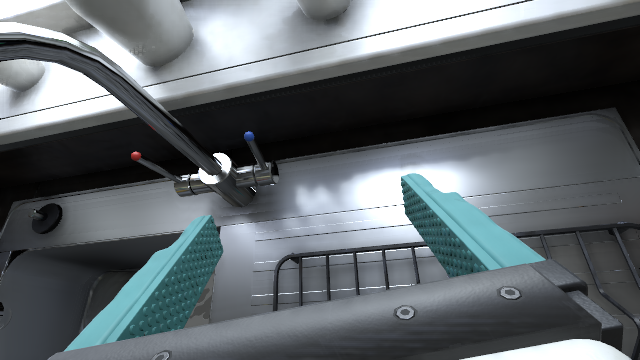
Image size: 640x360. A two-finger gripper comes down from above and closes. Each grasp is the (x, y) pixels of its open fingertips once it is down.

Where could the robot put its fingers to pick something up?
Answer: [[32, 238], [58, 198]]

